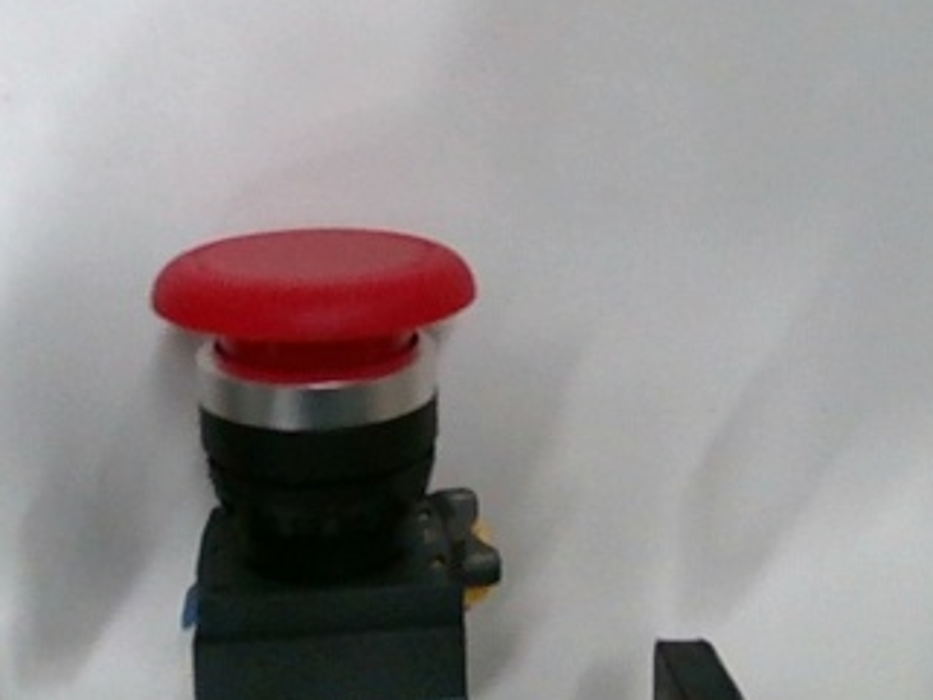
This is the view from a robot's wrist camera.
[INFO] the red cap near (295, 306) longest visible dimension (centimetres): 6
